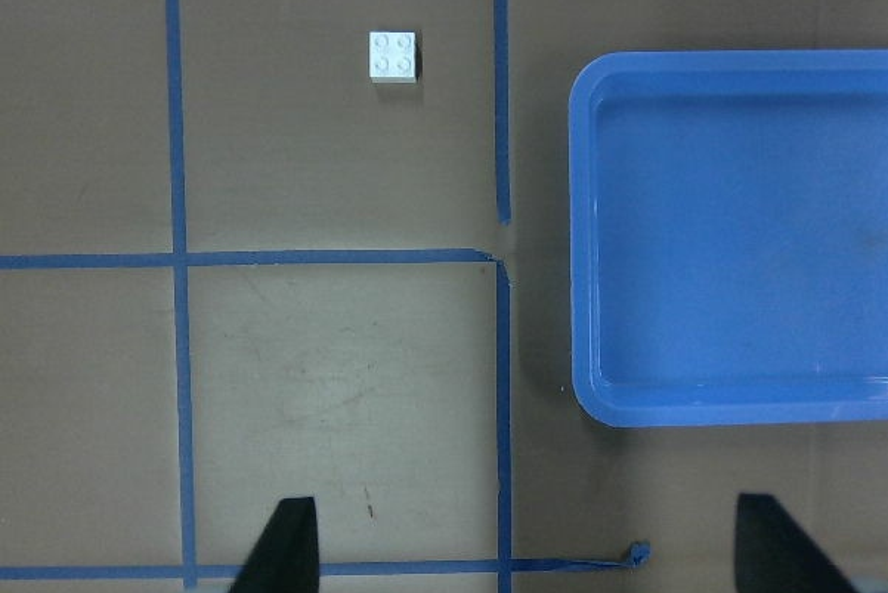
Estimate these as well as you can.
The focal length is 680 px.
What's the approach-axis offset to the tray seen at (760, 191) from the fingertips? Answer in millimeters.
Approximately 365 mm.
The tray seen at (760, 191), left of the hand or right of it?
Right, judging by the image.
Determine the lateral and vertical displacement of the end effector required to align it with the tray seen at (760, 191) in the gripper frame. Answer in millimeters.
The gripper should go 202 mm to the right and 69 mm up.
